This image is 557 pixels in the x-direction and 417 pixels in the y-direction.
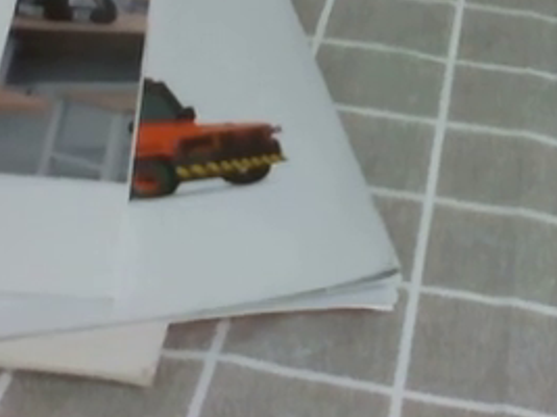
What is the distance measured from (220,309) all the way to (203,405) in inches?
1.09

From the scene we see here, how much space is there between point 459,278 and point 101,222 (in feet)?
0.334

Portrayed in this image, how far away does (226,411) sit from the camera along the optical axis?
12.58 inches

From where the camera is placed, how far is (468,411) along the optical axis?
12.76 inches

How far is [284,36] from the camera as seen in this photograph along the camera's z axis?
435mm

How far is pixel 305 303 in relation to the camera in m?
0.340

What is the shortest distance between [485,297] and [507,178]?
2.13 inches

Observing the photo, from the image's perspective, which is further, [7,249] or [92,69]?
[92,69]

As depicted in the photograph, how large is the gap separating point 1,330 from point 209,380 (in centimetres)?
5.4

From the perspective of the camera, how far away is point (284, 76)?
0.418 m

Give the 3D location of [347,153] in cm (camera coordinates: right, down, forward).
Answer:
(2.1, -1.7, 38.7)

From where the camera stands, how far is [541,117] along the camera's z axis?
41.9 cm

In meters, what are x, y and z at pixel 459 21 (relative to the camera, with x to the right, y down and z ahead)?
(0.067, -0.069, 0.460)

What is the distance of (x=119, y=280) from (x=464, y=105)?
0.143m

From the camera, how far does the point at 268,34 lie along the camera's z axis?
0.435m

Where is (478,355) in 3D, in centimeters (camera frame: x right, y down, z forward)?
(5.3, 3.9, 33.9)

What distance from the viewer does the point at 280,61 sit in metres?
0.424

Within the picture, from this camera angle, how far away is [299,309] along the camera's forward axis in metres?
0.340

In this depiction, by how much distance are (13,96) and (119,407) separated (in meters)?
0.118
